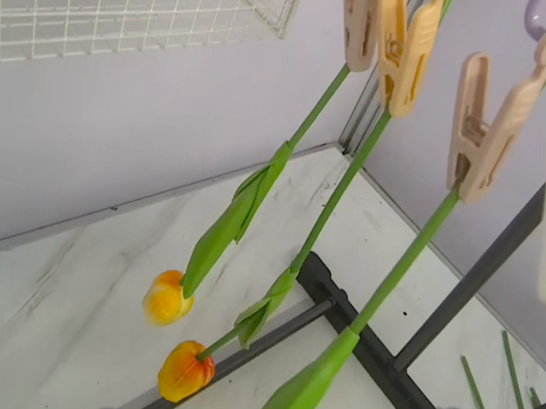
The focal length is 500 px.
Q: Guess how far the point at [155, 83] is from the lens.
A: It's roughly 51.3 cm from the lens.
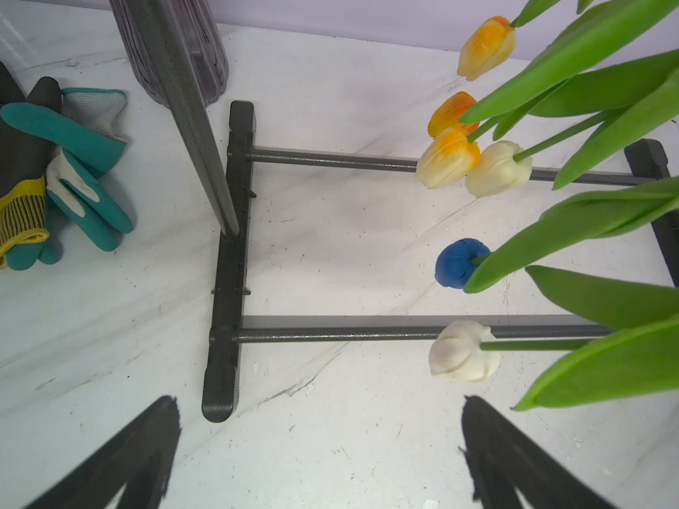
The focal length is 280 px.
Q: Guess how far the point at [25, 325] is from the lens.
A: It's roughly 24.4 cm from the lens.
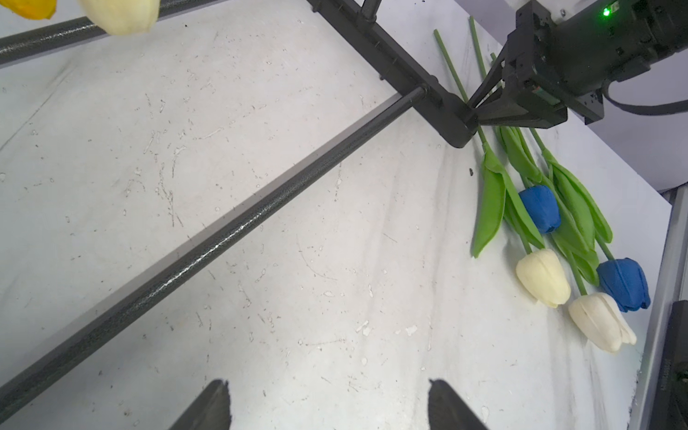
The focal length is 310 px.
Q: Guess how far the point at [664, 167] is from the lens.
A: It's roughly 47.3 cm from the lens.
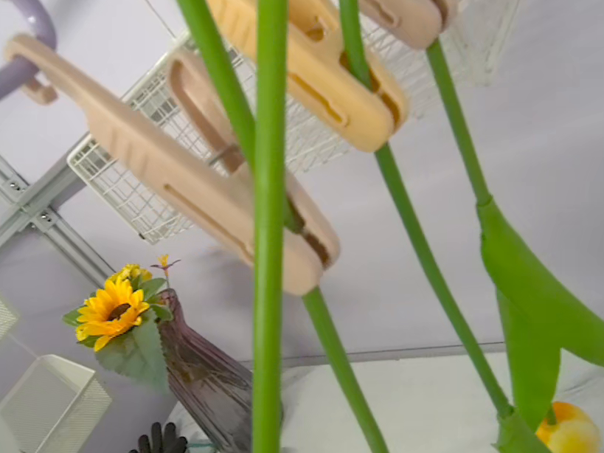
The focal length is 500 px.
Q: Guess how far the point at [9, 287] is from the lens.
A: It's roughly 72.6 cm from the lens.
